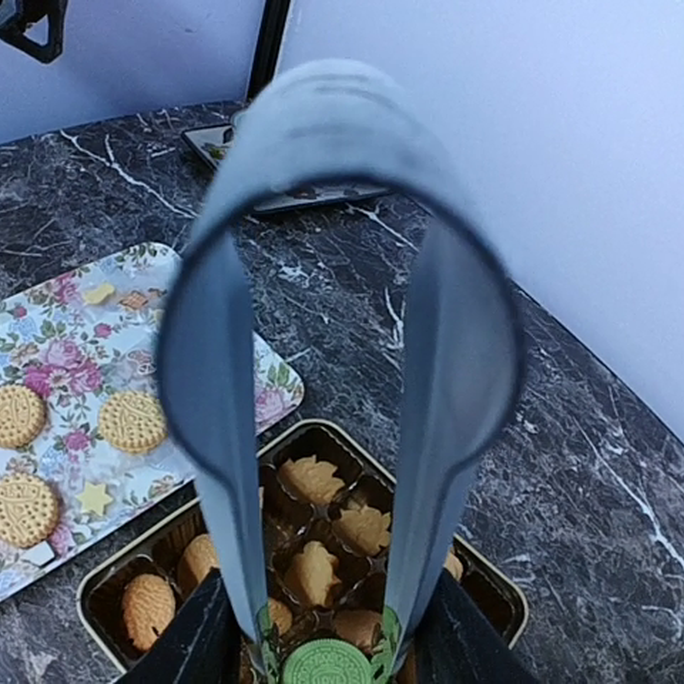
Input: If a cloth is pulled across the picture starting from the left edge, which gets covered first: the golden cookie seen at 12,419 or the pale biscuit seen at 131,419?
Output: the golden cookie
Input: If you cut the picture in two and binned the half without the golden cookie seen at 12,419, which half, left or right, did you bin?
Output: right
